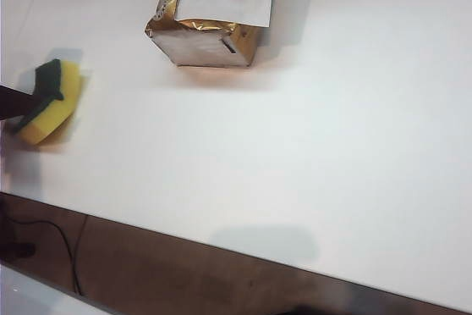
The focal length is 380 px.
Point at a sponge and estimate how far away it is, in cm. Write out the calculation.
Position in the image: (57, 86)
Edge pixels: (36, 143), (65, 61)
Size in the image = sqrt((65 - 36)**2 + (143 - 61)**2) = 87 px
True size ~ 10.7 cm
Depth = focal length * true size / size in the image = 380 * 10.7 / 87 = 46.7 cm
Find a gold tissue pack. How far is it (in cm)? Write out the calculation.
Position in the image: (192, 42)
Edge pixels: (148, 21), (253, 57)
Size in the image = sqrt((253 - 148)**2 + (57 - 21)**2) = 111 px
True size ~ 10.4 cm
Depth = focal length * true size / size in the image = 380 * 10.4 / 111 = 35.6 cm
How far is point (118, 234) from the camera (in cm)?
148.5
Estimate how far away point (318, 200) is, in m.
0.308
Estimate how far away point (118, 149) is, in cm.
42.7
